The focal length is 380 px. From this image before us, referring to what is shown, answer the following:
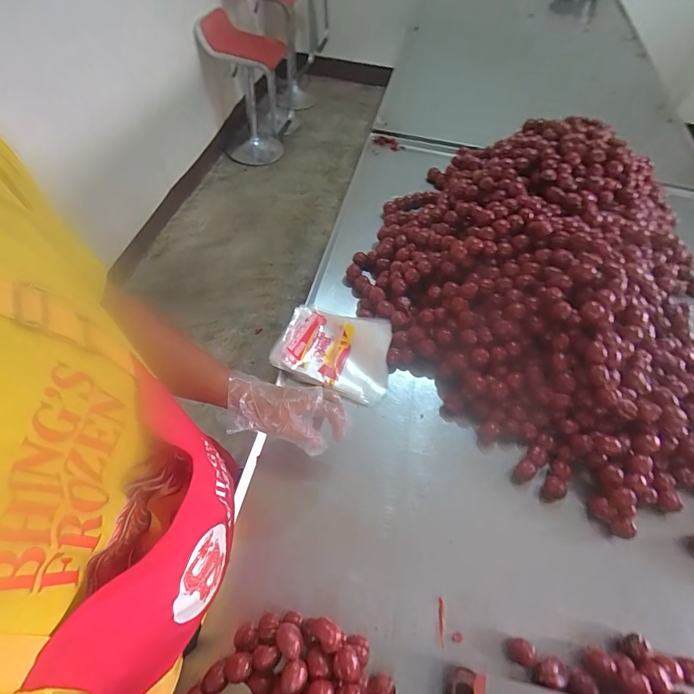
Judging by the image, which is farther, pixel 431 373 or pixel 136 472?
pixel 431 373

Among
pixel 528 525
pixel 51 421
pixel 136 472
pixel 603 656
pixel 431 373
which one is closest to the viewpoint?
pixel 51 421

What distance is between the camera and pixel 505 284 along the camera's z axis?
759 mm

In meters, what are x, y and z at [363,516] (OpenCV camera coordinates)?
(0.027, 0.283, 0.633)

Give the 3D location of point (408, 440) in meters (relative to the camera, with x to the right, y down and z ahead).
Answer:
(0.111, 0.173, 0.701)

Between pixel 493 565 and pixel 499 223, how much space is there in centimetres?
65.3

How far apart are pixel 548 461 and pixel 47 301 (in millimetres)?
757

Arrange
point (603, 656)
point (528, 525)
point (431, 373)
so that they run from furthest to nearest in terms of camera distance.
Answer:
point (431, 373) > point (528, 525) > point (603, 656)

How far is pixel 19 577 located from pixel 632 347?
85.7 cm

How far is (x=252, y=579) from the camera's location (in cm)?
58.9

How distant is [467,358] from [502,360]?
0.062m

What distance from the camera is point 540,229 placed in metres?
0.791

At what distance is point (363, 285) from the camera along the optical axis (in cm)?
87.8

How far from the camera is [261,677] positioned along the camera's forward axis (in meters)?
0.486

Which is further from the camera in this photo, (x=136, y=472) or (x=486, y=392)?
(x=486, y=392)

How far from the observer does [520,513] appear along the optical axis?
0.657 m

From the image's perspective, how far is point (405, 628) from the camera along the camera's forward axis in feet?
1.786

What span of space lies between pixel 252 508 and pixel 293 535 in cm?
8.5

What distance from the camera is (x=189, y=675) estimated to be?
1.746 ft

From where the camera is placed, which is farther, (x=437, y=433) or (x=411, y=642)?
(x=437, y=433)

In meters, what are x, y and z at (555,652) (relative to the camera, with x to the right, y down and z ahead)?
(0.292, 0.429, 0.538)

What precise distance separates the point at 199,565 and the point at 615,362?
717 mm

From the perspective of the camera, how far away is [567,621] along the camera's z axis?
0.569 m
